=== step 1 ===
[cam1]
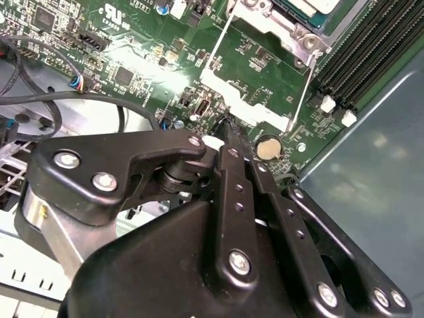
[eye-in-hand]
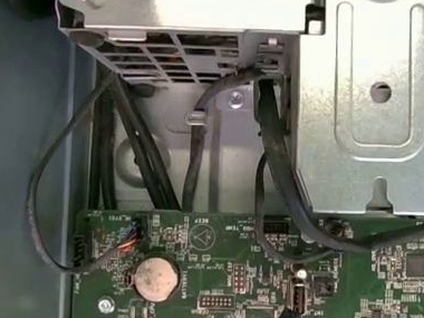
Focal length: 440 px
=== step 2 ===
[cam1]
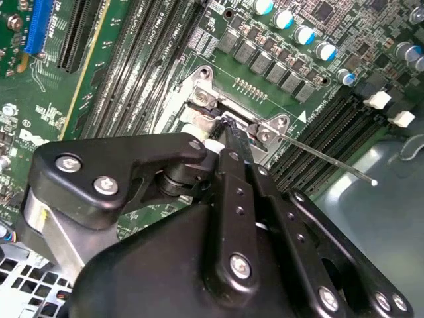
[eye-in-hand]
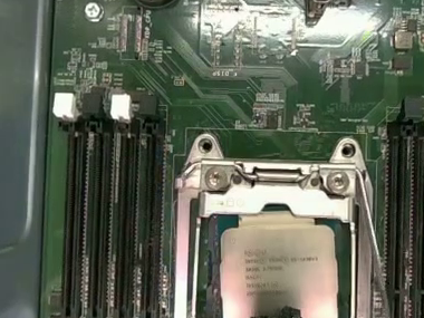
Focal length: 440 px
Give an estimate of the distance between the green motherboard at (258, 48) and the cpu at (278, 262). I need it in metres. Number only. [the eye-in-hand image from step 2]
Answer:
0.083
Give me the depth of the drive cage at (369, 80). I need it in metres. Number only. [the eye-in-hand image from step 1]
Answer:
0.126
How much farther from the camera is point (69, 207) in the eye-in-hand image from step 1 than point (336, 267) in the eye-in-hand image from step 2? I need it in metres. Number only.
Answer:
0.052
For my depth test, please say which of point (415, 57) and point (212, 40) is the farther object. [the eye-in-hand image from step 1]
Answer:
point (212, 40)
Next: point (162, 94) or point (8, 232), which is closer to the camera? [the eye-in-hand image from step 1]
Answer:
point (8, 232)
